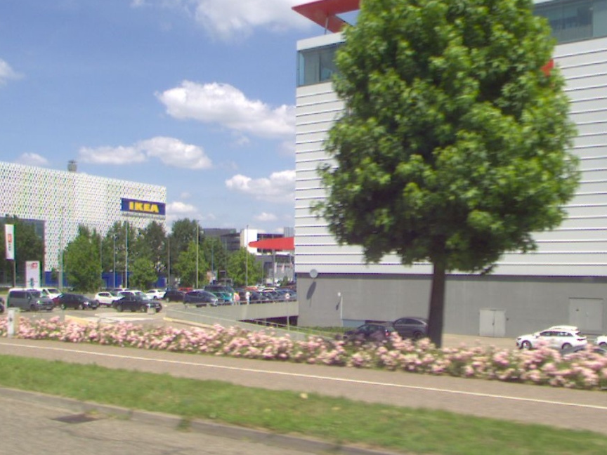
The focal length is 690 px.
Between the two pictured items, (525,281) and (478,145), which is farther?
(525,281)

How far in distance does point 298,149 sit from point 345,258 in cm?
1145

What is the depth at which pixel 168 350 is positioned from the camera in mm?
15821

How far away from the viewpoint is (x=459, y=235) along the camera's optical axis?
1168 cm

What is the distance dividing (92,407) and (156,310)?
5046cm

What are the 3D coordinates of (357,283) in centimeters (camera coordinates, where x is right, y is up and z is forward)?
(500, -491, 6261)

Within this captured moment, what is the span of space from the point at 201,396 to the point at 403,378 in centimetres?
364

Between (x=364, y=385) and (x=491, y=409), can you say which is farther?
(x=364, y=385)

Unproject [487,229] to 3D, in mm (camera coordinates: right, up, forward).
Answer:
(3000, -47, 11225)

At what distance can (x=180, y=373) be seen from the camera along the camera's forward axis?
37.4ft

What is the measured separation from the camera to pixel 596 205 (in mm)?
51421

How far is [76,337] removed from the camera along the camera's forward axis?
17.9 meters

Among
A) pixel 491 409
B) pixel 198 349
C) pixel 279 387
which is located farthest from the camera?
pixel 198 349

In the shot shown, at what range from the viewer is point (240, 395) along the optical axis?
29.0 ft

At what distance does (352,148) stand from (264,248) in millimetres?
56048

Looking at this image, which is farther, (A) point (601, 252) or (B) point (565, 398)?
(A) point (601, 252)

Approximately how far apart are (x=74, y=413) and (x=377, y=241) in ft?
20.1

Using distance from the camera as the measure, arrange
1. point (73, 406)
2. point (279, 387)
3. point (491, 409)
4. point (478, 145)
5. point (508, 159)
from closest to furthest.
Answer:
1. point (491, 409)
2. point (73, 406)
3. point (279, 387)
4. point (478, 145)
5. point (508, 159)

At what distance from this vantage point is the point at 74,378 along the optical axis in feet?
33.8

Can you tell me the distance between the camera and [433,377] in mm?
11249

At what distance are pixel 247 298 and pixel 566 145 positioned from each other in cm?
5378

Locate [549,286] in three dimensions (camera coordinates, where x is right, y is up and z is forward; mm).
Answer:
(19108, -4383, 53220)

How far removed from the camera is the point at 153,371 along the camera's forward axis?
11.2 m
